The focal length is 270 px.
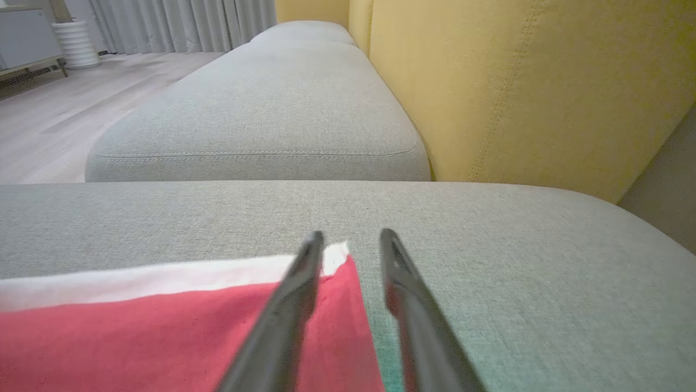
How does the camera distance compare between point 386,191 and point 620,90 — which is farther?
point 620,90

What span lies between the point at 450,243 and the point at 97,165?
0.505 meters

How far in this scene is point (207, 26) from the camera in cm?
286.2

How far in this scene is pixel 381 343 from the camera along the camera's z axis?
13.8cm

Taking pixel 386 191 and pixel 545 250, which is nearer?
pixel 545 250

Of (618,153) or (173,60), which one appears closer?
(618,153)

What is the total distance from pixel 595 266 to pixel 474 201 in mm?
100

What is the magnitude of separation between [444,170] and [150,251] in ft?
1.350

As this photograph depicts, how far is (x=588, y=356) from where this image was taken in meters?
0.133

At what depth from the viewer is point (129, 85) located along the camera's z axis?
1.905 metres

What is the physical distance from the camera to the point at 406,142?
17.61 inches

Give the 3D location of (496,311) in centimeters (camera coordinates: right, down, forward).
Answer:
(8.3, 5.3, 15.0)

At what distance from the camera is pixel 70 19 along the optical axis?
7.217ft

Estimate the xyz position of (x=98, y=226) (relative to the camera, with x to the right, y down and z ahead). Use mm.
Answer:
(-182, 6, 190)

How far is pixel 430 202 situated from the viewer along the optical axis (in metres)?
0.241

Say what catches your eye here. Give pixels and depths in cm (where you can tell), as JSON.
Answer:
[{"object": "garment", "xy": [163, 326]}, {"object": "yellow backrest", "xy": [516, 81], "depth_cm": 31.6}, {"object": "wooden floor", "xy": [54, 120], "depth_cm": 138.4}]

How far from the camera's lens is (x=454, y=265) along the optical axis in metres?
0.176

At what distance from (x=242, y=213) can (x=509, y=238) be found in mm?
206
